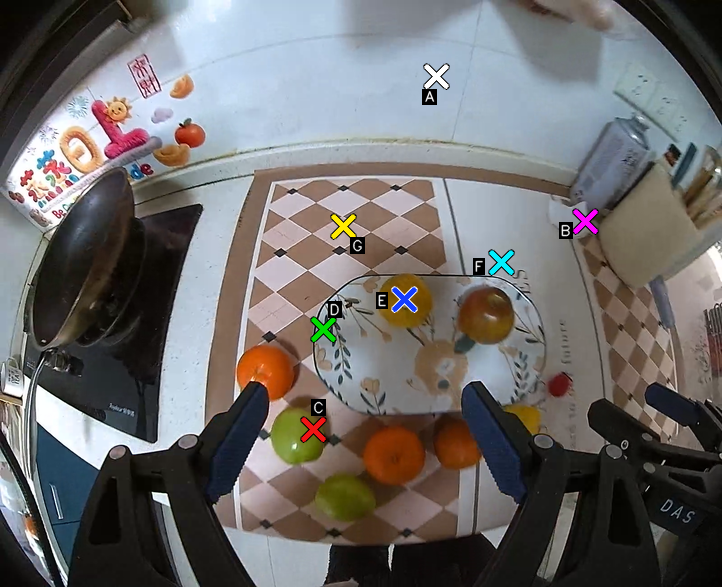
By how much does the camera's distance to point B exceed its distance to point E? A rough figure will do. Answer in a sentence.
Point B is more remote from the camera than point E by 0.07 m.
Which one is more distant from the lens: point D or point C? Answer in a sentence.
As for point D and point C, the farther away is point D.
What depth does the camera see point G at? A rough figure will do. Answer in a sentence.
The image puts point G at a depth of 0.38 m.
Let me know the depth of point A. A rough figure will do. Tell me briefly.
Point A sits 0.28 m from the camera.
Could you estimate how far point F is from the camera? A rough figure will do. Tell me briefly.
The camera is separated from point F by 0.36 m.
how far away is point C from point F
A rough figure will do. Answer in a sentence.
Going straight from point F to point C covers 0.32 m.
